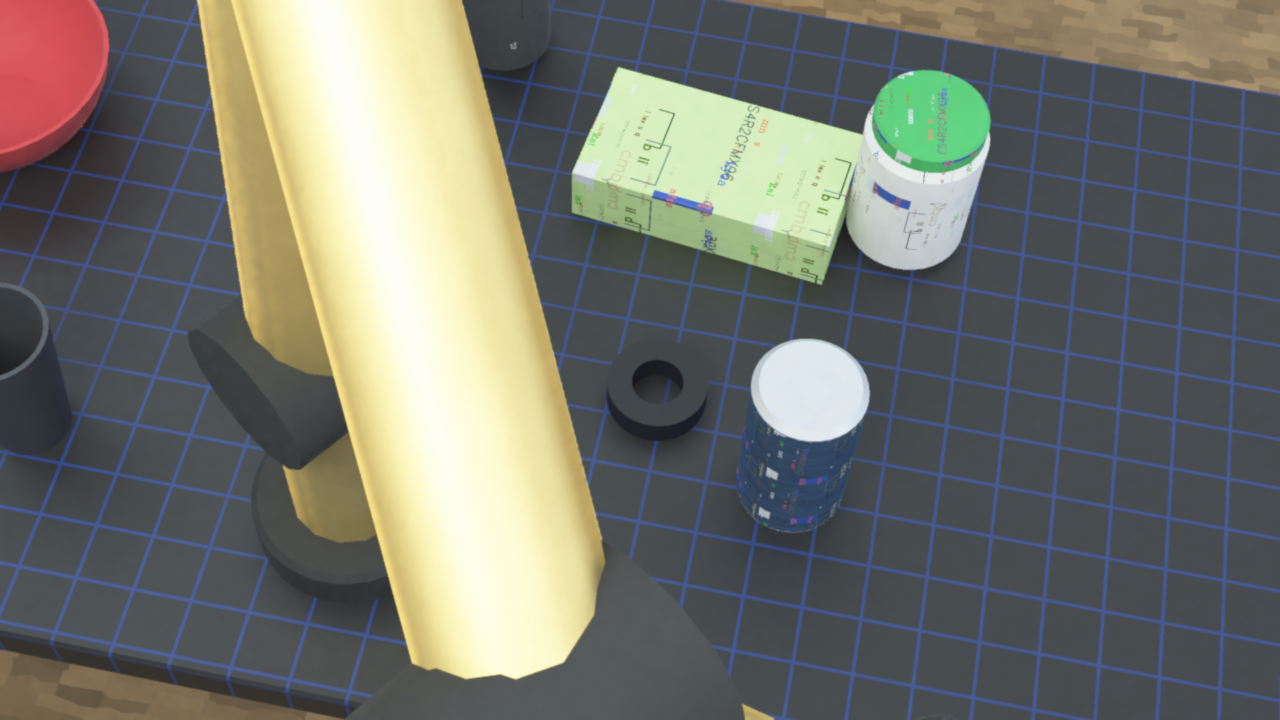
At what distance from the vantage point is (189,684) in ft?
3.58

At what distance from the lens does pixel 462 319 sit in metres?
0.56

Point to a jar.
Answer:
[918, 169]

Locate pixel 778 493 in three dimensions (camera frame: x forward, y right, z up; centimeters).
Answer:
(108.8, 8.0, -7.7)

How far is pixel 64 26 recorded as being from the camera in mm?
1278

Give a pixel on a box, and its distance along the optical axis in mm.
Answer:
(717, 175), 1211 mm

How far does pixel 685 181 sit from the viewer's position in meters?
1.21

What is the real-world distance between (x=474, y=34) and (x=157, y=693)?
2.551 ft

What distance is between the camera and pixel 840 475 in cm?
108.3

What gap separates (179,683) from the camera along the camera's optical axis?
1.09 metres

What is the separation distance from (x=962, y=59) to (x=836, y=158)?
16.7 cm

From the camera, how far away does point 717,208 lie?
47.16 inches

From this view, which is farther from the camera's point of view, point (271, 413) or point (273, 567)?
point (273, 567)

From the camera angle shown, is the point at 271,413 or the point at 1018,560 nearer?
the point at 271,413

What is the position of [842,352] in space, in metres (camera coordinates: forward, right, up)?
(1.055, 0.114, 0.004)

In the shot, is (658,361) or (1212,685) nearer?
(1212,685)

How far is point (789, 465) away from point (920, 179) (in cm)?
21.0

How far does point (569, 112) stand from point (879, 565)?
0.39 m

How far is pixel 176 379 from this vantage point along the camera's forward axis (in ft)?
3.85
